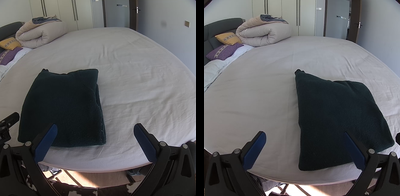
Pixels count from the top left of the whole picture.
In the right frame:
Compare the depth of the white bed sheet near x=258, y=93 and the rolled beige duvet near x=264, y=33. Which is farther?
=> rolled beige duvet
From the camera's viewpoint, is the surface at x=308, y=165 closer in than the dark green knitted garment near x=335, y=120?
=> Yes.
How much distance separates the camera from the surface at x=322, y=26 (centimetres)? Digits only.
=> 194.1
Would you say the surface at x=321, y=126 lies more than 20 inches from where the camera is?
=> No.
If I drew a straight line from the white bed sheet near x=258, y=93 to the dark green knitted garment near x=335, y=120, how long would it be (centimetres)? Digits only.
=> 28.0
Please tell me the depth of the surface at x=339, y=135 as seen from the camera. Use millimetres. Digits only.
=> 177
